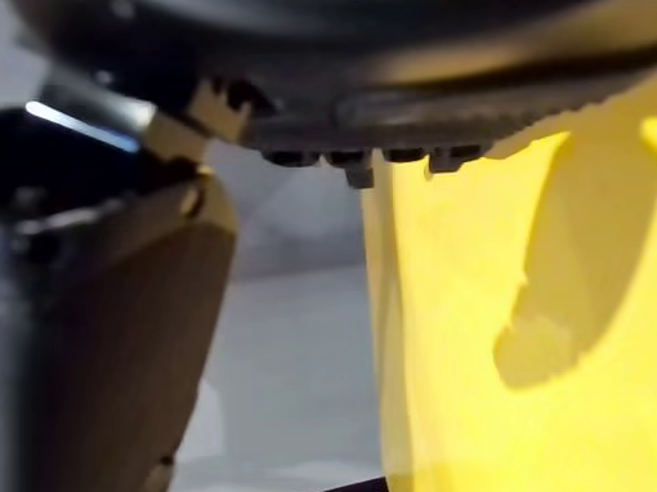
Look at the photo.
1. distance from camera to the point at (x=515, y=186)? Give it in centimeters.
Approximately 13.0 cm
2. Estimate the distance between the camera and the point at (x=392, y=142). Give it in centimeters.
Approximately 6.8 cm
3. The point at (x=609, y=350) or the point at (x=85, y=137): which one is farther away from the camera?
The point at (x=609, y=350)
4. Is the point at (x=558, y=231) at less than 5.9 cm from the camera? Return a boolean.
False
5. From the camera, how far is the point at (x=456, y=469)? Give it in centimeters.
Approximately 19.3 cm
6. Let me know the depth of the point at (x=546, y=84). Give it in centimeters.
Approximately 5.2 cm
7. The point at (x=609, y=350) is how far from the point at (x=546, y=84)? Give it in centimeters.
Approximately 8.6 cm
